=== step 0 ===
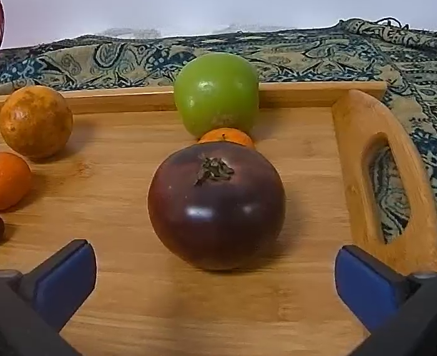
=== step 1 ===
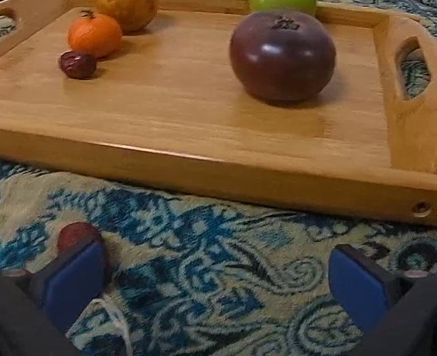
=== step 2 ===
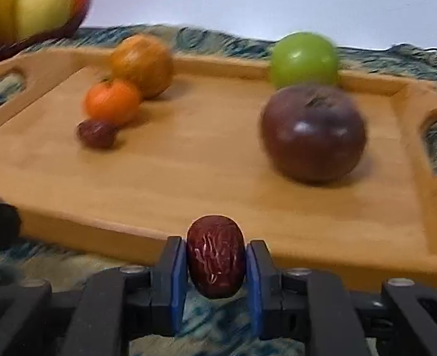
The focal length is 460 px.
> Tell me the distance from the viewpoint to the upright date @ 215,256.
About 13.1cm
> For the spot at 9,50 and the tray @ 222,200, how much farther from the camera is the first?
About 26.6cm
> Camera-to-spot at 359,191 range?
About 26.4cm
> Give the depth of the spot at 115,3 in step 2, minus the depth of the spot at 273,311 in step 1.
57.7cm
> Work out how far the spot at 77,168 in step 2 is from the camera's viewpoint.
About 28.2cm
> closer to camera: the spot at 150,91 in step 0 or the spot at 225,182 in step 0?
The spot at 225,182 in step 0
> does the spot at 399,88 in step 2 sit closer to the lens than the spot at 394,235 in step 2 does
No
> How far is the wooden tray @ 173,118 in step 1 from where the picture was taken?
About 26.6cm
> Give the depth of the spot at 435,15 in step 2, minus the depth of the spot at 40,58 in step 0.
16.4cm
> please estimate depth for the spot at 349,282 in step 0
About 12.4cm
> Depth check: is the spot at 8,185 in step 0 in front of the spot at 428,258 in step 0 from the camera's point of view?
No
